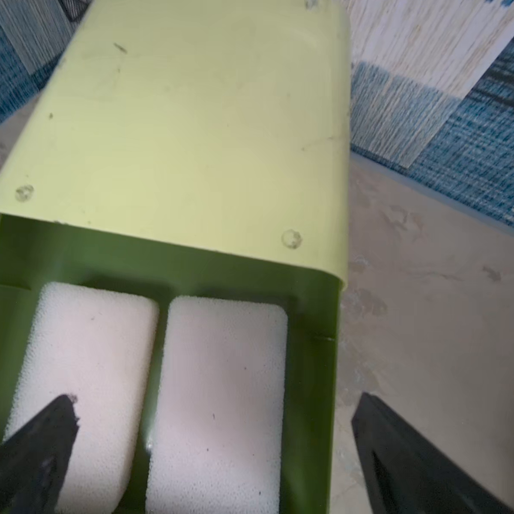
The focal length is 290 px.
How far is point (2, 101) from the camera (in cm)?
53.2
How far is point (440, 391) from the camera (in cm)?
31.9
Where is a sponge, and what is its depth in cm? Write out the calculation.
Pixel: (94, 327)
Opposite edges: (16, 388), (140, 411)
Size in the image = √((140 - 16)² + (411 - 388)²) = 126 px
Physical size ≈ 7.4 cm
Depth = focal length · physical size / size in the image = 290 · 7.4 / 126 = 17.0 cm
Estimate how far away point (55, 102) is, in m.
0.175
